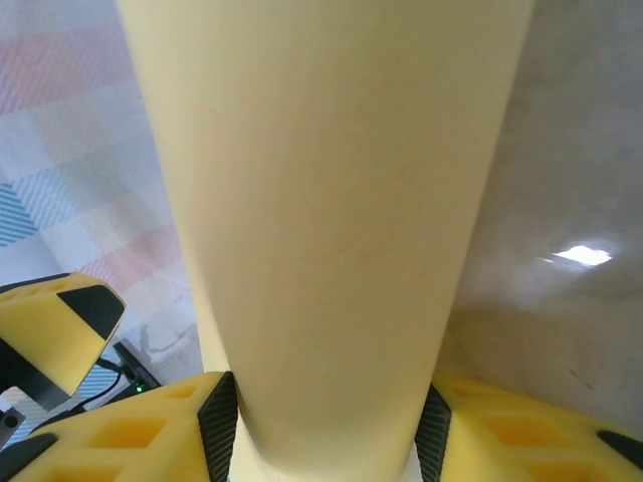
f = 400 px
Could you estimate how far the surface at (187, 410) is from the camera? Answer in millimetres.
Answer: It's about 71 millimetres away.
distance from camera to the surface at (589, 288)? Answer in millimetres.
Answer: Its depth is about 60 millimetres.
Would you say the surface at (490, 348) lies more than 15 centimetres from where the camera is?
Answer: No.
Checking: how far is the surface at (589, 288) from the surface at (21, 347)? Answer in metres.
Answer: That's roughly 0.212 metres.
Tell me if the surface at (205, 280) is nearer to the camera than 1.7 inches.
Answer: No.
